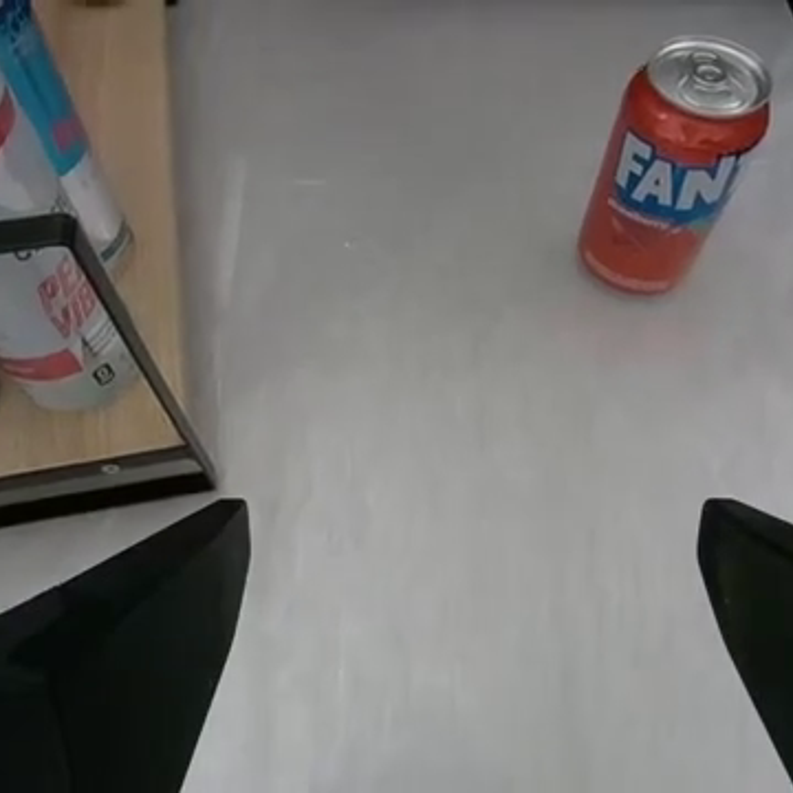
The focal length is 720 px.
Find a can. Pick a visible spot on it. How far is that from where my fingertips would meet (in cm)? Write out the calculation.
Where the fingertips would meet: pixel (468, 528), depth ≈ 11.0 cm
Can: pixel (692, 120), depth ≈ 30.3 cm
Ahead = object depth − fingertip depth = 30.3 − 11.0 = 19.3 cm
Right of the fingertips ≈ 11.4 cm
Down from the fingertips ≈ -14.0 cm
Straight-line distance = √(ahead² + right² + down²) = √(19.3² + 11.4² + (-14.0)²) = 26.4 cm
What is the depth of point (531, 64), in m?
0.50
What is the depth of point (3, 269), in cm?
22.9
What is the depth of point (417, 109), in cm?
47.2
